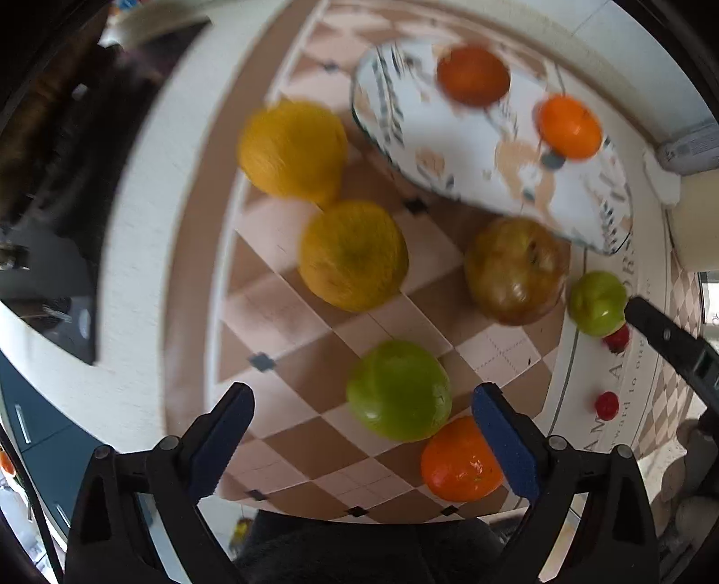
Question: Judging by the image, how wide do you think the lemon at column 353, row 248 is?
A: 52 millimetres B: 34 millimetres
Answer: A

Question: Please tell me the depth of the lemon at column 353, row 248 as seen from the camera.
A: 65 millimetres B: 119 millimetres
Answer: B

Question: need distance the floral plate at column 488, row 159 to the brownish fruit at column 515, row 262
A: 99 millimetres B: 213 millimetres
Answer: A

